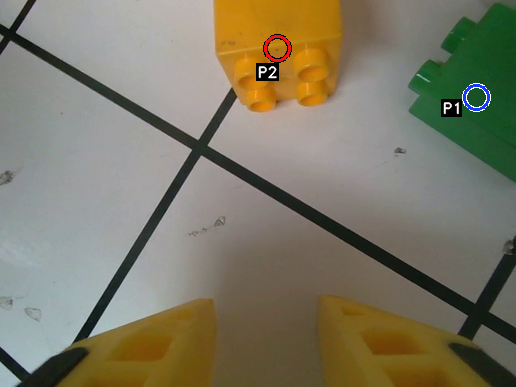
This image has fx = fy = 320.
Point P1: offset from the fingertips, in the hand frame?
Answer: Right: 2.2 inches, up: 2.3 inches and forward: 0.8 inches.
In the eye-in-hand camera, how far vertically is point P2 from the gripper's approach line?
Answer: Up: 2.8 inches.
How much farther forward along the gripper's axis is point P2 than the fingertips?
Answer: 0.7 inches.
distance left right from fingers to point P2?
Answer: Right: 0.1 inches.
